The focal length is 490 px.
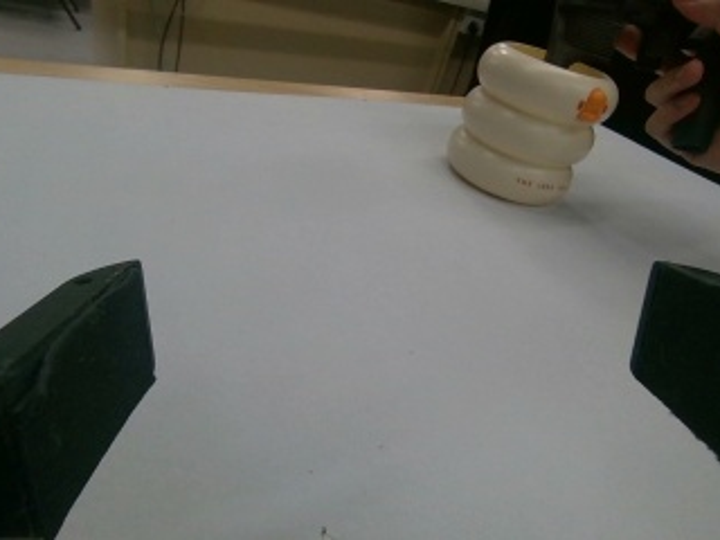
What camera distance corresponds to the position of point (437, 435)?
18.3 centimetres

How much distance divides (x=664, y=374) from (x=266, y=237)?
20.0 centimetres

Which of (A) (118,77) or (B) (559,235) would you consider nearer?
(B) (559,235)

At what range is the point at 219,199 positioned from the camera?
10.81 inches

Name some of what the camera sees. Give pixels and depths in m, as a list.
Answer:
- holder [525,129]: 0.351 m

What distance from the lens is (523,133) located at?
352mm

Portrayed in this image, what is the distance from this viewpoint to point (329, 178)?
0.334m

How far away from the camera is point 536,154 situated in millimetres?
356

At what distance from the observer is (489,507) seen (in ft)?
0.542

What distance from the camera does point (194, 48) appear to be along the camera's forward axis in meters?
1.455

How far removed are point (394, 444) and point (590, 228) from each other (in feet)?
0.938

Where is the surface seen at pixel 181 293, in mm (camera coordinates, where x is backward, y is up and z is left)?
(-206, -10, 76)

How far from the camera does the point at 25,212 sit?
220 mm

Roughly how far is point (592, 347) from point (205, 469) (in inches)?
7.91

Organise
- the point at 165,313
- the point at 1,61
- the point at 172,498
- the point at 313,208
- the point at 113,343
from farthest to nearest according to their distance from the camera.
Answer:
1. the point at 1,61
2. the point at 313,208
3. the point at 165,313
4. the point at 172,498
5. the point at 113,343

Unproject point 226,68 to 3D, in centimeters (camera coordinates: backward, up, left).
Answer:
(-153.8, 64.2, 42.8)

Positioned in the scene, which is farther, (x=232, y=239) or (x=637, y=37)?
(x=637, y=37)
